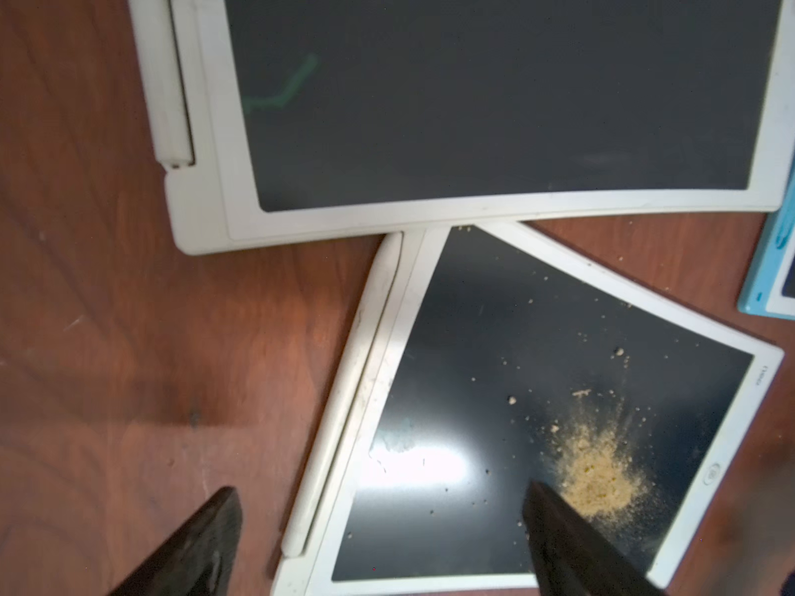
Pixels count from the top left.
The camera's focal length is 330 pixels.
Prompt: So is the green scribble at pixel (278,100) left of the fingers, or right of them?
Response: left

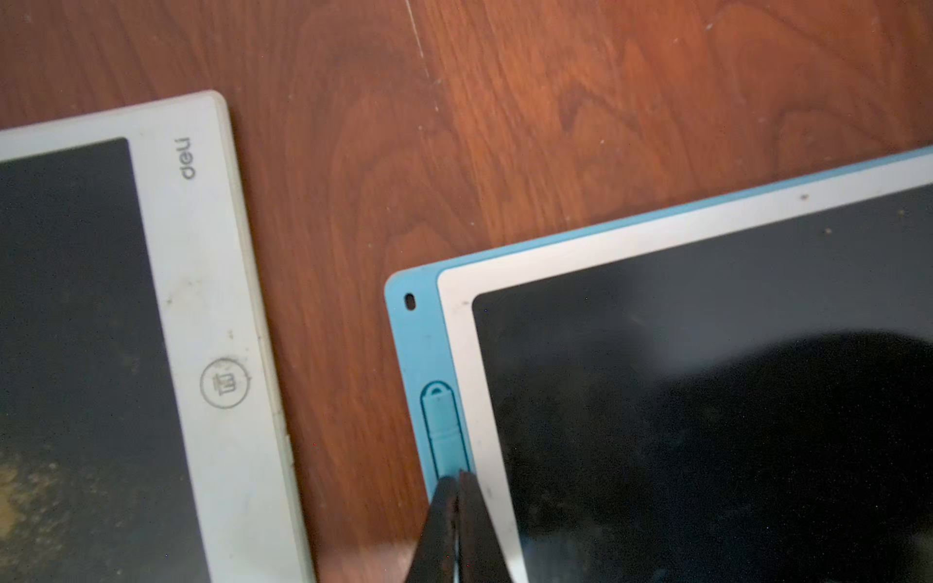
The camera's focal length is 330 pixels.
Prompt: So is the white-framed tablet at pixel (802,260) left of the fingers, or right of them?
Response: right

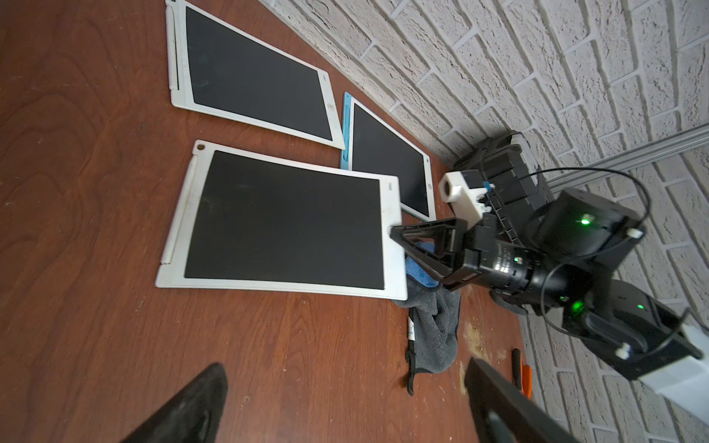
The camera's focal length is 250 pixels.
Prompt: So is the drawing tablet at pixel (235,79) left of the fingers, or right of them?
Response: left

